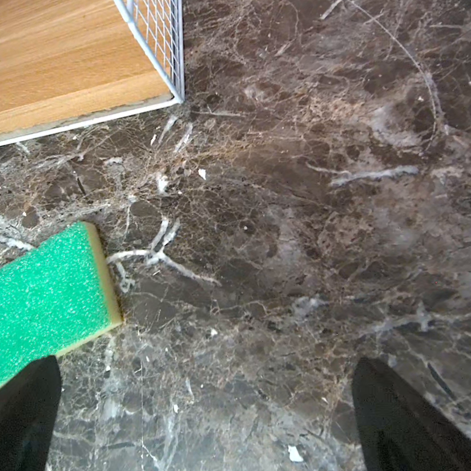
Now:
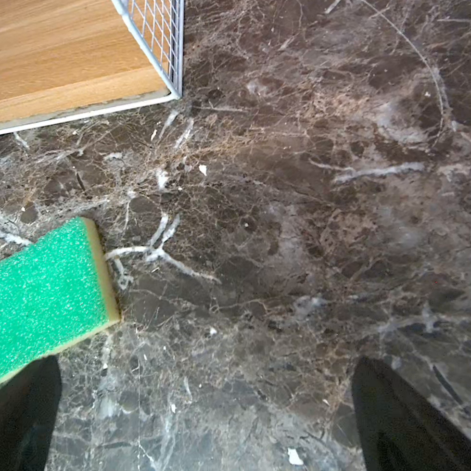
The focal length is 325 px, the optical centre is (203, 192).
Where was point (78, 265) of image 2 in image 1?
[80, 269]
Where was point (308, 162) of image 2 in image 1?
[305, 166]
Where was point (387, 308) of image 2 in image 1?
[383, 307]
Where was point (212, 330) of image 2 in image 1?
[213, 331]
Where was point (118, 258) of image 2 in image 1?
[119, 262]
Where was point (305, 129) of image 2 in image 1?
[302, 133]
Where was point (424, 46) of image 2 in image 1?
[417, 52]
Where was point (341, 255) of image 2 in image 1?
[338, 257]
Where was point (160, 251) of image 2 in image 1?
[161, 254]
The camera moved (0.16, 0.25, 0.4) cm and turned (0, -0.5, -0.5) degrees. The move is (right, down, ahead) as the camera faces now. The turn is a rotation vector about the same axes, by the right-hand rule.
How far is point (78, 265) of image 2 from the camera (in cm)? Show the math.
In image 1: (80, 269)
Lens distortion: small, but non-square pixels can throw off triangulation
Depth ≈ 21.1 cm
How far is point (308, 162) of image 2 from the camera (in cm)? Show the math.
In image 1: (305, 166)
Lens distortion: small
With the camera's turn undone = (305, 166) rotated by (0, 0.5, 0.5) degrees = (308, 167)
Disparity in y = 167 - 162 = 5 px, too small to triangulate
Depth ≈ 20.4 cm
